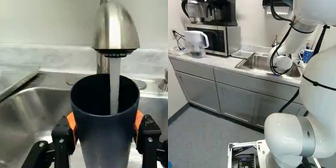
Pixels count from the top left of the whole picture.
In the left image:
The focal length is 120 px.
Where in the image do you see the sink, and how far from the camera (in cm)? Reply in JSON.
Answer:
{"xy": [17, 122], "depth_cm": 39.0}

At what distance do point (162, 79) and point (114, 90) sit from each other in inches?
11.58

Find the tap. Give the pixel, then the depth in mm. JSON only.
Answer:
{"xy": [116, 28], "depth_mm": 111}

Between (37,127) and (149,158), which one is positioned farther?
(37,127)

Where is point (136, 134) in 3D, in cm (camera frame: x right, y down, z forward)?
(6.2, 6.1, 12.9)

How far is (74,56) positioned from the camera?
45.6 centimetres

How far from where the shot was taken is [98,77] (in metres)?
0.148

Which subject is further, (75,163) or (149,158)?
(75,163)

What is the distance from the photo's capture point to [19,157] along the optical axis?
1.269 ft

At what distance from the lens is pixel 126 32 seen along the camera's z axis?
0.110 metres

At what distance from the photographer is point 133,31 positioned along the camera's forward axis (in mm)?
113

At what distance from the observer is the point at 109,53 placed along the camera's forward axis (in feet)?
0.374

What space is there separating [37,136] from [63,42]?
35.6cm

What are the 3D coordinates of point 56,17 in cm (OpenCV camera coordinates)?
(-9.0, -22.6, 43.2)

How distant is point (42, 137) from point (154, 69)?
1.547 ft

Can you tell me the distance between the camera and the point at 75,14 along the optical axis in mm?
408

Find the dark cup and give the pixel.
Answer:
(105,141)

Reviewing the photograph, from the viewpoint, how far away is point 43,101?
413 millimetres

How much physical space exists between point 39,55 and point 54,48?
0.241ft

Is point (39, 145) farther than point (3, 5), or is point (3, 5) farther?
point (3, 5)
